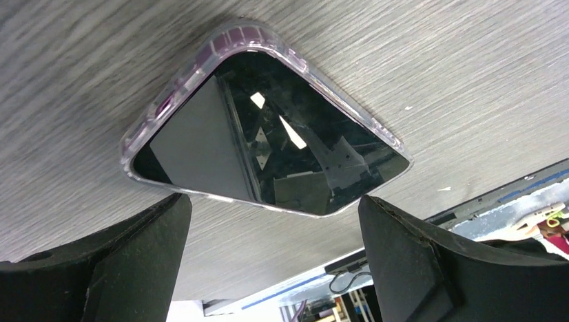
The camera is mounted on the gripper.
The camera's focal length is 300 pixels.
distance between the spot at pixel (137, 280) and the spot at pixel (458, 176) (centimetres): 28.0
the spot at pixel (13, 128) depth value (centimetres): 8.8
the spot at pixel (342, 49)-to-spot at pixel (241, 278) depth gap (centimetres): 24.8
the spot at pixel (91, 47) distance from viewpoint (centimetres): 7.6
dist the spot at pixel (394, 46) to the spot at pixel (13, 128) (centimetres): 12.9
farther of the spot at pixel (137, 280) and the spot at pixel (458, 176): spot at pixel (458, 176)
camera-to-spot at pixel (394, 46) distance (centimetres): 11.0
